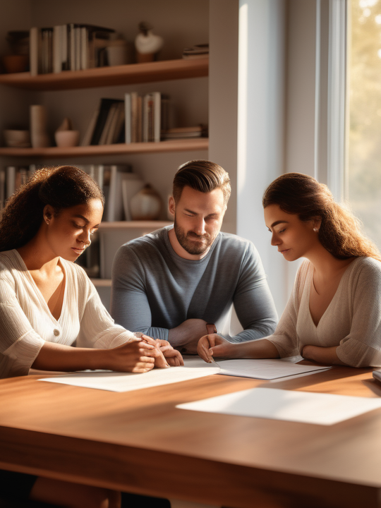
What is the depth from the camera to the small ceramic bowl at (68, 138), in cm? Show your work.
Opposite edges: (55, 138), (78, 138)
Real span parallel to the image plane ≈ 13.1 cm
Apparent span = 78 − 55 = 23 px
Focal length ≈ 620 px
Depth = focal length × real span ÷ apparent span = 620 × 13.1 ÷ 23 = 353.1 cm
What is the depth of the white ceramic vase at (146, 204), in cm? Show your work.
Opposite edges: (147, 183), (147, 220)
Real span parallel to the image plane ≈ 19.1 cm
Apparent span = 220 − 183 = 37 px
Depth = focal length × real span ÷ apparent span = 620 × 19.1 ÷ 37 = 320.1 cm
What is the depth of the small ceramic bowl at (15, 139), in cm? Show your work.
Opposite edges: (4, 138), (30, 138)
Real span parallel to the image plane ≈ 14.8 cm
Apparent span = 30 − 4 = 26 px
Depth = focal length × real span ÷ apparent span = 620 × 14.8 ÷ 26 = 352.9 cm
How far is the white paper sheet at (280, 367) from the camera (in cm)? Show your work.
Opposite edges: (219, 372), (330, 367)
Real span parallel to the image plane ≈ 30.1 cm
Apparent span = √((330 − 219)² + (372 − 367)²) = 111 px
Depth = focal length × real span ÷ apparent span = 620 × 30.1 ÷ 111 = 168.1 cm
